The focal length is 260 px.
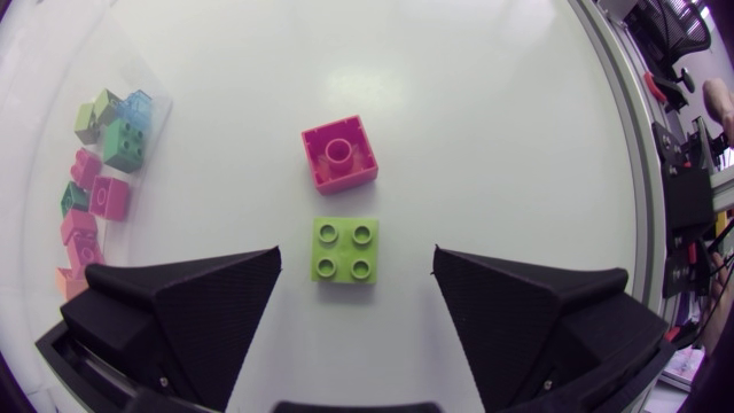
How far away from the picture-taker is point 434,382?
0.117m

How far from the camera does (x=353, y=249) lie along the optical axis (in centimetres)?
12.0

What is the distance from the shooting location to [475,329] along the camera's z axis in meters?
0.070

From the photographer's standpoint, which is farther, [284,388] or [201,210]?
[201,210]

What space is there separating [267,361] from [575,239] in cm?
21.8

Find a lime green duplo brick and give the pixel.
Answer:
[345, 249]

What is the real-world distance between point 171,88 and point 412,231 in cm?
22.4

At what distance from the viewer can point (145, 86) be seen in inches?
5.69

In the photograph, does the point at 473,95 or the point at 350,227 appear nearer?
the point at 350,227

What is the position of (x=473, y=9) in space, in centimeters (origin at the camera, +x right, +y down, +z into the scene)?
(11.0, -16.6, 18.4)

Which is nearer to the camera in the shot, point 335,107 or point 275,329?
point 275,329

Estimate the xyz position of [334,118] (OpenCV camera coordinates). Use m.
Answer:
(-0.014, -0.043, 0.158)

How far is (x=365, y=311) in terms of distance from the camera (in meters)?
0.130

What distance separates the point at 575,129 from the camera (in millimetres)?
153

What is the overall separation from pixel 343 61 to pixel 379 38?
0.117 feet

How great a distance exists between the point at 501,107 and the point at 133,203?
0.941 ft

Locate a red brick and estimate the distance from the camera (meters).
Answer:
[340, 154], 0.135 meters

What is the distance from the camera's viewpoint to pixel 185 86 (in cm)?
17.2

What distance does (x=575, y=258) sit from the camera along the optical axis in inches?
5.09
